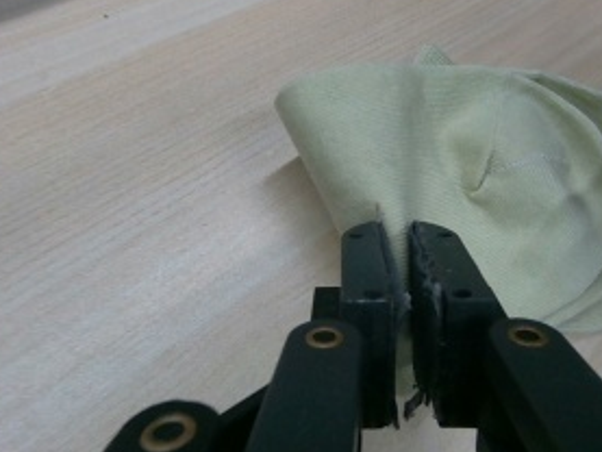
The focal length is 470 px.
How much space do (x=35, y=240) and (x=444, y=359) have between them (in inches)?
3.98

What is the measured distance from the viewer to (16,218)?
12.3cm

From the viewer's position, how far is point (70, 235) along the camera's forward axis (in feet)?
0.403

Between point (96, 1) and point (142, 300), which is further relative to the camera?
point (96, 1)

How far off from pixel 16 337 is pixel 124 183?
4.4 centimetres

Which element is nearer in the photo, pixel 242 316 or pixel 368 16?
pixel 242 316

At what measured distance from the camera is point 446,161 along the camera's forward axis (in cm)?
12.4

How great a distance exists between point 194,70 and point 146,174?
1.52 inches

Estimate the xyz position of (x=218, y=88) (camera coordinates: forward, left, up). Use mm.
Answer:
(147, 24, 42)

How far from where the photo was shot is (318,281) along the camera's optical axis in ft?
0.413

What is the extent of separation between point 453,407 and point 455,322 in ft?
0.043

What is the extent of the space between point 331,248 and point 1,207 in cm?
8.2

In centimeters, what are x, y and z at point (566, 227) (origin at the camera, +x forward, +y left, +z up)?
(11.4, -6.8, 0.0)

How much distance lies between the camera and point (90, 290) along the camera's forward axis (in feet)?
0.387

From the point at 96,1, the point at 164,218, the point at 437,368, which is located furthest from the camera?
the point at 96,1

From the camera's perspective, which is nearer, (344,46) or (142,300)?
(142,300)

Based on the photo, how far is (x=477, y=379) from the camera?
0.068m

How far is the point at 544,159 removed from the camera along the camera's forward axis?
0.405 ft

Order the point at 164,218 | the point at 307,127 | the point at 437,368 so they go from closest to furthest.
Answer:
the point at 437,368
the point at 307,127
the point at 164,218

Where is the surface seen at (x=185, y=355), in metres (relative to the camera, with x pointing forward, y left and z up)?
(0.114, 0.027, -0.030)

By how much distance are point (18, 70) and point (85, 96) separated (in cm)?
1.9

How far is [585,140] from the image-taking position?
128 mm

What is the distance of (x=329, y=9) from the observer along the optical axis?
0.168 meters
